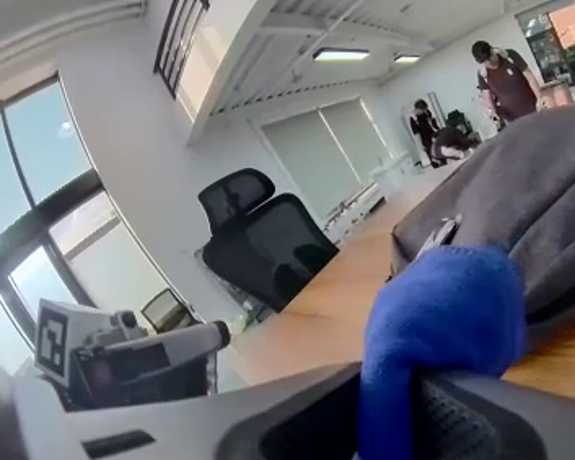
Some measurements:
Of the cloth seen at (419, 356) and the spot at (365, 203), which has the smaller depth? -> The cloth seen at (419, 356) sits closer.
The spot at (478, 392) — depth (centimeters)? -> Somewhere near 5.2 centimeters.
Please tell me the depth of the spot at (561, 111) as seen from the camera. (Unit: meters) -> 0.158 meters, roughly.
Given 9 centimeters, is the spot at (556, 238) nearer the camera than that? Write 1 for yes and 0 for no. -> 0
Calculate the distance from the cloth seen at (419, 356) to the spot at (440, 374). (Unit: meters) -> About 0.011 meters.
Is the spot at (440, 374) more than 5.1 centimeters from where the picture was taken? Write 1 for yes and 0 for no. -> 1
